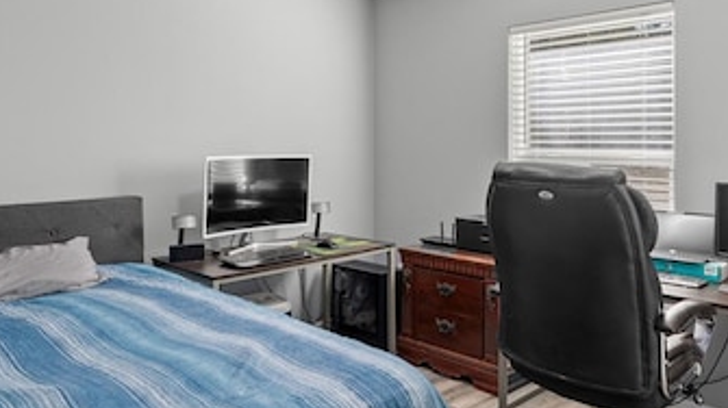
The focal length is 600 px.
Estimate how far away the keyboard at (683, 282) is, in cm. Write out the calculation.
Edge pixels: (659, 280), (708, 284)
Real size: about 21.8 cm
Apparent size = sqrt((708 - 659)^2 + (284 - 280)^2) = 49 px
Distance = focal length * real size / apparent size = 600 * 21.8 / 49 = 266.9 cm
